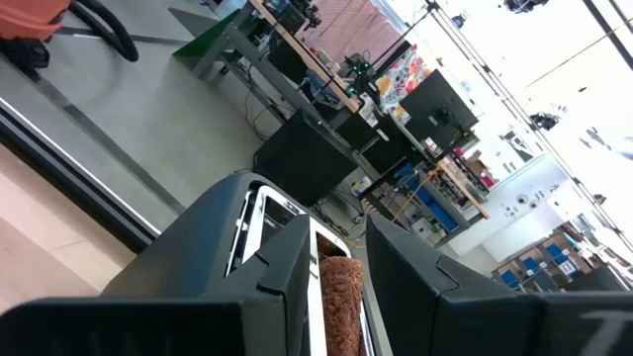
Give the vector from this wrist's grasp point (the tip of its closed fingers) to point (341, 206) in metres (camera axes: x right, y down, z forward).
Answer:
(0.232, 0.264, 3.039)

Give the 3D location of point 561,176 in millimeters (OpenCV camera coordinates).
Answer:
(2885, -8, 3760)

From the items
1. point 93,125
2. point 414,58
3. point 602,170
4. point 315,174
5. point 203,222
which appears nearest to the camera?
point 203,222

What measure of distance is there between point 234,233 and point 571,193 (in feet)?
15.683

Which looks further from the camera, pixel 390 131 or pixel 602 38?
pixel 602 38

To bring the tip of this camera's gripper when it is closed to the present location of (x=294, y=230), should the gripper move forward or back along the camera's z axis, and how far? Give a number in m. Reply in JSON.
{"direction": "back", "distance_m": 0.019}

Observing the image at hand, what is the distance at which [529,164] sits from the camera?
3754 mm

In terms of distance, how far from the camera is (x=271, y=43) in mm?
2281

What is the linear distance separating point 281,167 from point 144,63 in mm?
1230

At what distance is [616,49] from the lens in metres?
3.180

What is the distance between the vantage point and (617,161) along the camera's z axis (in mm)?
3609

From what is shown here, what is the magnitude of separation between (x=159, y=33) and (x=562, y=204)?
4.744m

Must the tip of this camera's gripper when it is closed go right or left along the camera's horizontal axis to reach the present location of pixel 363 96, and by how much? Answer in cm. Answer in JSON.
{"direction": "right", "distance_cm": 35.8}

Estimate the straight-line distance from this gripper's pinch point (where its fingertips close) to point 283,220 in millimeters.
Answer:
98

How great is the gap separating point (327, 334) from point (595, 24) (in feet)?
14.083

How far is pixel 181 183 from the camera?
5.721 ft

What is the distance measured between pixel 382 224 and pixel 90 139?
1755mm

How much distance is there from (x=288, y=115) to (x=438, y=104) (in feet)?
4.416

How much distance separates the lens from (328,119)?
247.2cm

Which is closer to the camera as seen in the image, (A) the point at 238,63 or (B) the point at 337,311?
(B) the point at 337,311

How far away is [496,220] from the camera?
4.075m

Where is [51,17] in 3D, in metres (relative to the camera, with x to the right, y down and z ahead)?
(-1.226, -0.740, 1.475)

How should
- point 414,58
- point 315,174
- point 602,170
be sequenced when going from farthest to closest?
point 602,170 > point 414,58 > point 315,174

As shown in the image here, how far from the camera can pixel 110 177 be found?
1.419m

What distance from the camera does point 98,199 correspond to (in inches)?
11.99

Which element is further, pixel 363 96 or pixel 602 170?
pixel 602 170

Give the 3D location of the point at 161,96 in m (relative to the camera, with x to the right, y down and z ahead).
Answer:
(-1.050, -0.547, 2.168)
